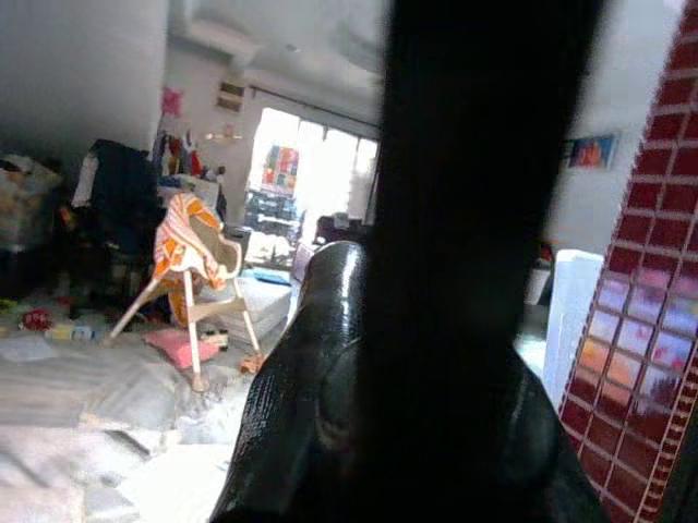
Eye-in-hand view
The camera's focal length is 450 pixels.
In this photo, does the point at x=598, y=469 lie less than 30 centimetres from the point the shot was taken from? nope
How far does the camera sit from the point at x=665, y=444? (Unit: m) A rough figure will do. I'd estimate 0.58 metres.
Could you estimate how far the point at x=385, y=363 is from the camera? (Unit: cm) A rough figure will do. Estimated at 6 centimetres.
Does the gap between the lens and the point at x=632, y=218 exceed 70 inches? nope
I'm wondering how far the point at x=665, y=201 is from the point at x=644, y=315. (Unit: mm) Somewhere around 191 millimetres.
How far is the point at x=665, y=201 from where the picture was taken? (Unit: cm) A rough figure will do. Estimated at 70 centimetres.
